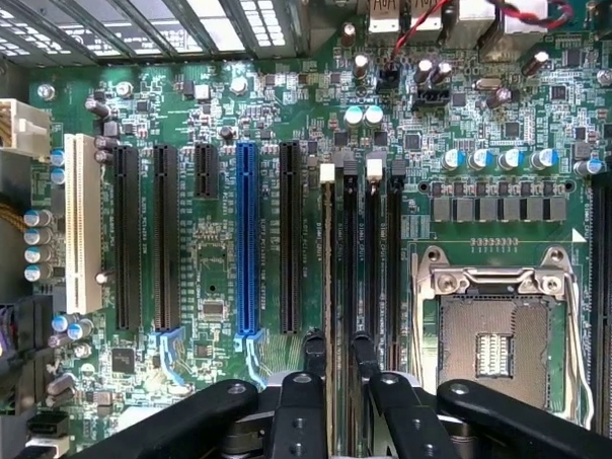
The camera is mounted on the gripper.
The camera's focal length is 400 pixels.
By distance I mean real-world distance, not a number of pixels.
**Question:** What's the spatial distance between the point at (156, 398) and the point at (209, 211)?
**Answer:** About 10 centimeters

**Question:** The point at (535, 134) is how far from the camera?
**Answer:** About 18 centimeters

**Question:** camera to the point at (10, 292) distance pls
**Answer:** About 20 centimeters

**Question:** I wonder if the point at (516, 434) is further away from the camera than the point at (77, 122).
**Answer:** No

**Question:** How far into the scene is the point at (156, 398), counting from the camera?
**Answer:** About 20 centimeters

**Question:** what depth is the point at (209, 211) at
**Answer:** About 20 centimeters

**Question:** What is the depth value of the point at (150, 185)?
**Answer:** About 20 centimeters

